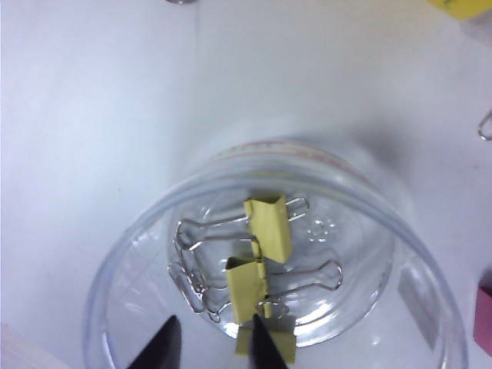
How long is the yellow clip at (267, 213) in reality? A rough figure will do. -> 1 in
